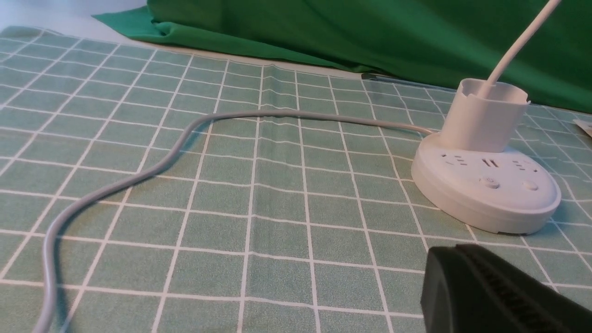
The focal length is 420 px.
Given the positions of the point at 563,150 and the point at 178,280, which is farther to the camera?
the point at 563,150

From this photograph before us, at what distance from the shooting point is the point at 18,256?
28.3 centimetres

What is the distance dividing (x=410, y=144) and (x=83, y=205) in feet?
1.143

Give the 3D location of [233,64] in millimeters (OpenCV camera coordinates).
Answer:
(-92, -154, 599)

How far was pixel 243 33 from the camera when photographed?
0.633m

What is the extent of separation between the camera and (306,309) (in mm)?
285

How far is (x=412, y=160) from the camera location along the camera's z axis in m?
0.464

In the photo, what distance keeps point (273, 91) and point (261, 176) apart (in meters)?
0.187

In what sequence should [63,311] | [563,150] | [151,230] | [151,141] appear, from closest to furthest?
[63,311]
[151,230]
[151,141]
[563,150]

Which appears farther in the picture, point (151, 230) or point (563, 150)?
point (563, 150)

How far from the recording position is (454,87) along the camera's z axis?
2.182 feet

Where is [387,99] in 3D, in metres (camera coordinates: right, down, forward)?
(0.126, -0.102, 0.588)

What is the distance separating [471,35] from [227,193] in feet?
1.579

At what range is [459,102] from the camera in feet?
1.354

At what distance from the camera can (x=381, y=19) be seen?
2.034 ft

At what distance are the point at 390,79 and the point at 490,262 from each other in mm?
577

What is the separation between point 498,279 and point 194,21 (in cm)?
61.2

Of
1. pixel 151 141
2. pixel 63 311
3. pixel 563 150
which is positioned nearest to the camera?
pixel 63 311

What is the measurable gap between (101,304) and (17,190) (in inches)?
5.44

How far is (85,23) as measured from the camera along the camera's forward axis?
62.6 centimetres

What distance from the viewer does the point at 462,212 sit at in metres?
0.382

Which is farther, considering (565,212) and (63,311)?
(565,212)

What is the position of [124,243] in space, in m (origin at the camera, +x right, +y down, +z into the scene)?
(-0.127, 0.052, 0.307)
